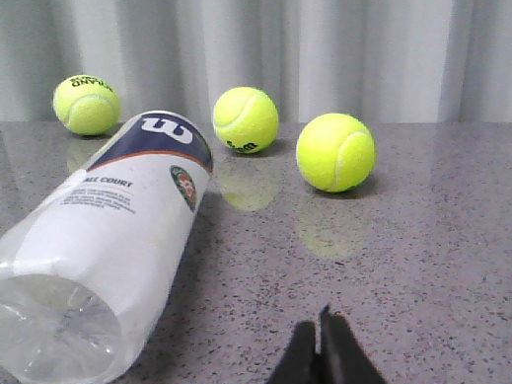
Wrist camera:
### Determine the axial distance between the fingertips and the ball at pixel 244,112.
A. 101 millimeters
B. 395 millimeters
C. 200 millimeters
B

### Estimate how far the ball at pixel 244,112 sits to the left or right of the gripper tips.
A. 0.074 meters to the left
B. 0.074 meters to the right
A

